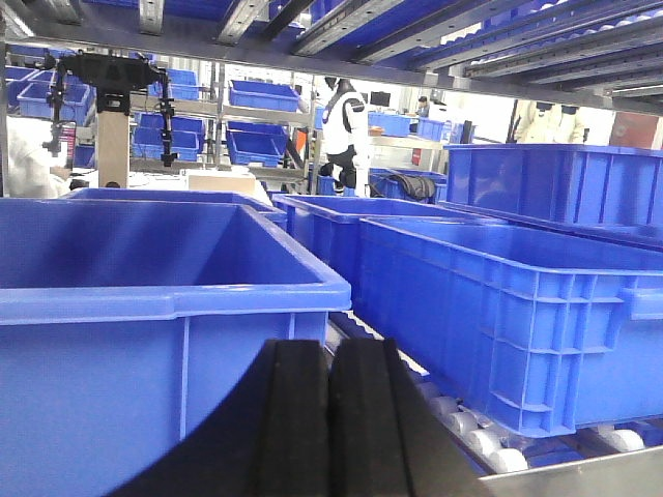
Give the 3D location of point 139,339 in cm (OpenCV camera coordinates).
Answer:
(-10.3, 6.5, 29.7)

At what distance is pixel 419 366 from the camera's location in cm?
64.0

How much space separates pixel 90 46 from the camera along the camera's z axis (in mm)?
990

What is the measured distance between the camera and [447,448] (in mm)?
78

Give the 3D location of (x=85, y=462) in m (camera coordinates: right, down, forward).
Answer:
(-0.136, 0.138, 0.302)

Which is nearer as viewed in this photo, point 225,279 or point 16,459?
point 16,459

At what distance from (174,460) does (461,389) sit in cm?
52.5

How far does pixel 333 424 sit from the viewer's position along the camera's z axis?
0.279 ft

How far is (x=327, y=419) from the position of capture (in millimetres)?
86

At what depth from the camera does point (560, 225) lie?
3.189 feet

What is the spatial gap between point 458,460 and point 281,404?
0.098 feet

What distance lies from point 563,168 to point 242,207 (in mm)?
633

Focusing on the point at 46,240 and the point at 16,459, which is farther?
the point at 46,240

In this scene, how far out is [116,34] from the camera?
3.125ft

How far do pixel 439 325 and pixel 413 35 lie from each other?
0.54m

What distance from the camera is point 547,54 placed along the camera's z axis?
106.4cm

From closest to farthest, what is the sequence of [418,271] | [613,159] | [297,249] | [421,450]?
1. [421,450]
2. [297,249]
3. [418,271]
4. [613,159]

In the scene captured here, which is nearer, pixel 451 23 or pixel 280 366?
pixel 280 366

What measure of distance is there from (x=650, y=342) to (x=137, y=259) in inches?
23.61

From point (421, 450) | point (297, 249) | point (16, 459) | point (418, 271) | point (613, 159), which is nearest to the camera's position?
point (421, 450)

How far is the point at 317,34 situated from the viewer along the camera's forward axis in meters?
0.93

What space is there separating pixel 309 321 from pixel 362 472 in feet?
0.85

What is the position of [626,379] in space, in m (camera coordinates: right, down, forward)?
(0.299, 0.149, 0.504)
